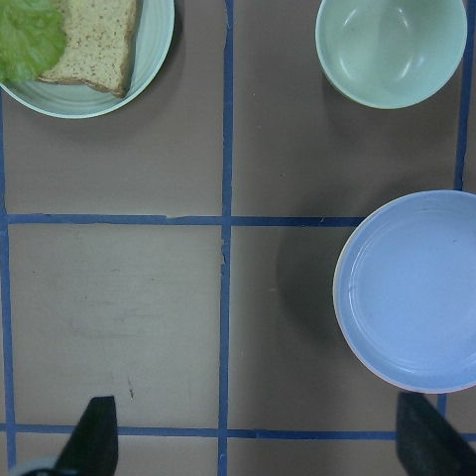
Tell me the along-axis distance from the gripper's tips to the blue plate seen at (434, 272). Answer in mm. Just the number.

327

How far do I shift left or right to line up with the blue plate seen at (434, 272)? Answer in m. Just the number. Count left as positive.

-0.218

